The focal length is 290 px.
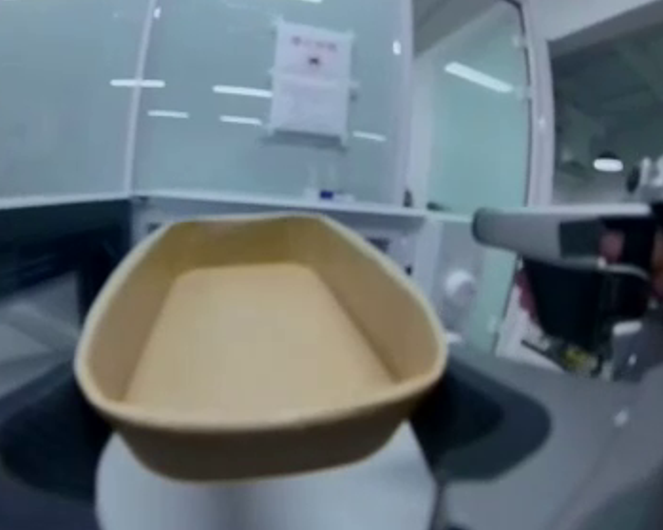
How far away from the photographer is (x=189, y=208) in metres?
0.254

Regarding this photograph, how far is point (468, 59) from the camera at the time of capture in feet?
4.174

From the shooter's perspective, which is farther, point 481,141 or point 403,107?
point 481,141

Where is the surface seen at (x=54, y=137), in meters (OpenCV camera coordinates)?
(-1.019, -0.446, 0.675)

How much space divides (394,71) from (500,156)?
0.827 m

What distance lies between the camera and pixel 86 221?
0.536ft

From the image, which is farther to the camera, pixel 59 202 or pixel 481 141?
pixel 481 141

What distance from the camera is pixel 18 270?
4.41 inches

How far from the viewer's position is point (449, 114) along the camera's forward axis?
136.4 cm

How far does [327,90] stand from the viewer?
978mm

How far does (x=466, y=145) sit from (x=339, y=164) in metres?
0.807

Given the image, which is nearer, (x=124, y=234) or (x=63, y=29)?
(x=124, y=234)

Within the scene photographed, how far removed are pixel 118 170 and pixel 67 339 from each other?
0.917 meters

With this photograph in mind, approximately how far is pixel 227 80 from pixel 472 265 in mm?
988

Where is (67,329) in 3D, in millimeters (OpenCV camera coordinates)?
(-214, 66, 178)

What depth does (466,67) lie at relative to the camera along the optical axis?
128.6cm

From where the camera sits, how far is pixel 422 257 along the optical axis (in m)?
0.342

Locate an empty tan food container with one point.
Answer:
[257, 339]
